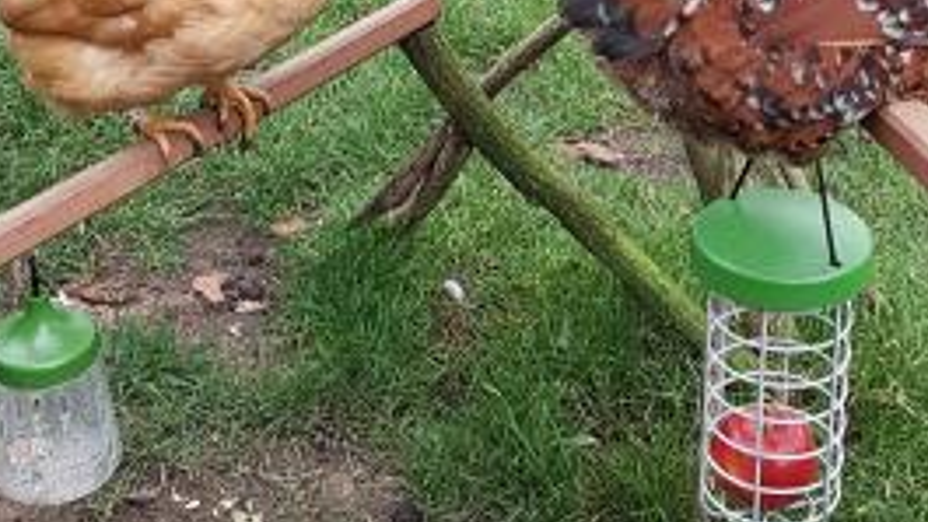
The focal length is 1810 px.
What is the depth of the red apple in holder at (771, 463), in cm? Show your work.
Edge pixels: (708, 457), (820, 457)
Real span ≈ 16.2 cm
Apparent span = 820 - 708 = 112 px
Depth = focal length · real span / apparent span = 1810 · 16.2 / 112 = 261.8 cm
